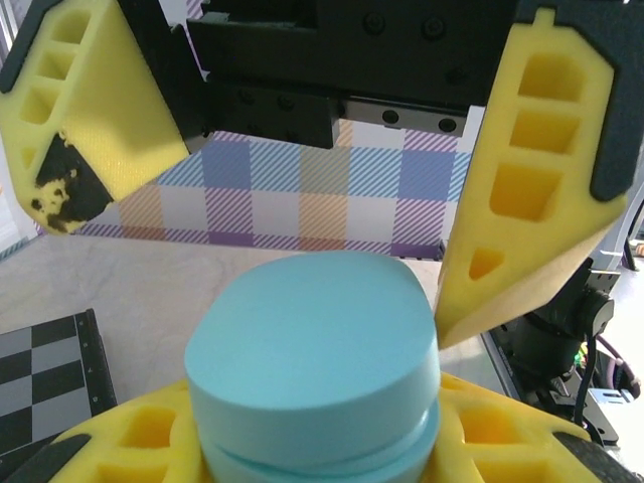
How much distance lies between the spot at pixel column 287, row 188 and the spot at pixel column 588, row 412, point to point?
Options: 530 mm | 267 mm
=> 530 mm
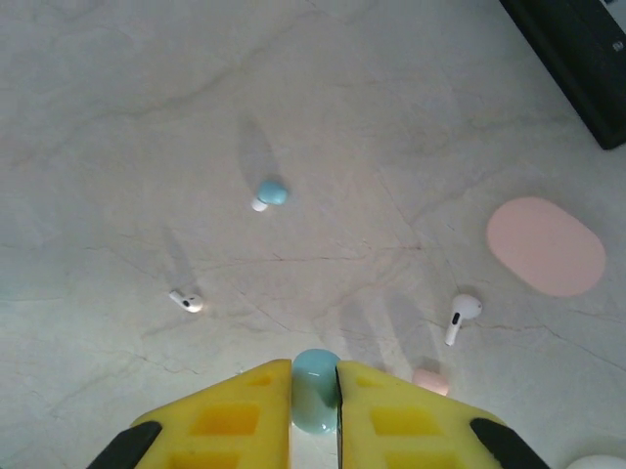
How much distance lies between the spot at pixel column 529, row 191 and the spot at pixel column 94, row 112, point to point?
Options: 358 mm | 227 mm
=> 358 mm
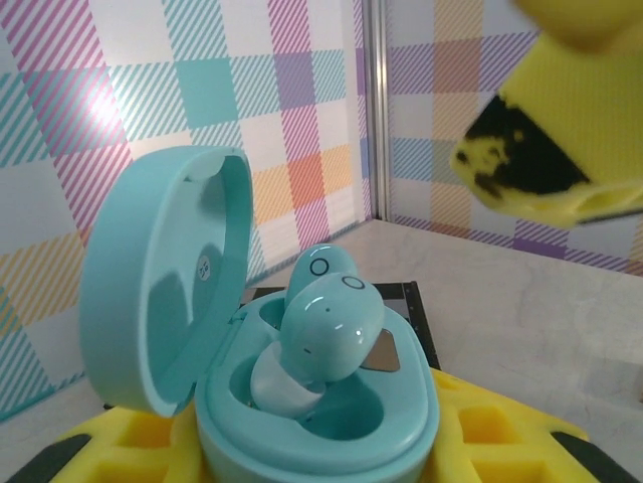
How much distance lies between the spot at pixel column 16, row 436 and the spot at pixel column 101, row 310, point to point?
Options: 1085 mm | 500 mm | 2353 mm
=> 500 mm
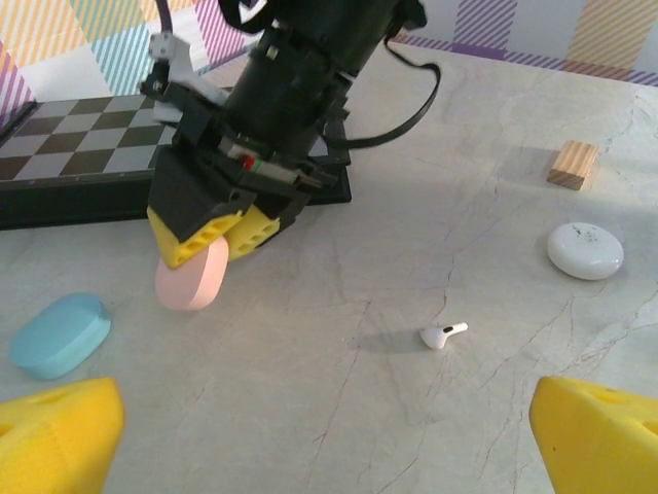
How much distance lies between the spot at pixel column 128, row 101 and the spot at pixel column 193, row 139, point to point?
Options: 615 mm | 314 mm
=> 314 mm
